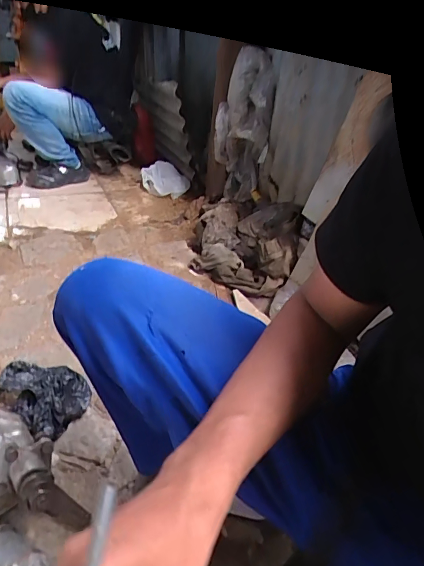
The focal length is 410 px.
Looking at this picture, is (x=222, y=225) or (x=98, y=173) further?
(x=98, y=173)

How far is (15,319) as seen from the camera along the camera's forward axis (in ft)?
3.402

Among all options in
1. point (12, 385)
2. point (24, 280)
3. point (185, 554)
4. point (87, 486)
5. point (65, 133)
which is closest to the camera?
point (185, 554)

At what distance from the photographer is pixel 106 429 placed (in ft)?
2.573

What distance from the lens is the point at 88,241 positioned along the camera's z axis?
1.410 m

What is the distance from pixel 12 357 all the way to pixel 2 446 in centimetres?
37.4

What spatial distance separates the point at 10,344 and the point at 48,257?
381mm

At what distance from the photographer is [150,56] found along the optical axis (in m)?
2.182

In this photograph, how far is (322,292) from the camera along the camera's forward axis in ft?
1.246

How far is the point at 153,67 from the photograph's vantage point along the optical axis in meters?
2.204

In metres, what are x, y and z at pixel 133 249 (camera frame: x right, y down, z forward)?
(-0.260, -0.111, 1.364)

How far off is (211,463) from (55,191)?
1.725 meters

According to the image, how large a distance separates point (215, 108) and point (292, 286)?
2.325ft

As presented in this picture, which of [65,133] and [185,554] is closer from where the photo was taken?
[185,554]

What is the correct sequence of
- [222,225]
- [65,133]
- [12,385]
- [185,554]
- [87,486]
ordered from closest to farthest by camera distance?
[185,554] < [87,486] < [12,385] < [222,225] < [65,133]

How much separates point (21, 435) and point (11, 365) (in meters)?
0.226

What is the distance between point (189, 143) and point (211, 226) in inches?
25.39

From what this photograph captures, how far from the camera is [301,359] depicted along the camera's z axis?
0.371 metres

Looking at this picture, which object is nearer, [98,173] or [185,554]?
[185,554]

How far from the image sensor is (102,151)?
6.284ft

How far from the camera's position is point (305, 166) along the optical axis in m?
1.247

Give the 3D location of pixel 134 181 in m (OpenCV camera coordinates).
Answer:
(-0.370, -0.485, 1.969)

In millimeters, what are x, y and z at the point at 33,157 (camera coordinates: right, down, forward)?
(-920, -650, 2128)
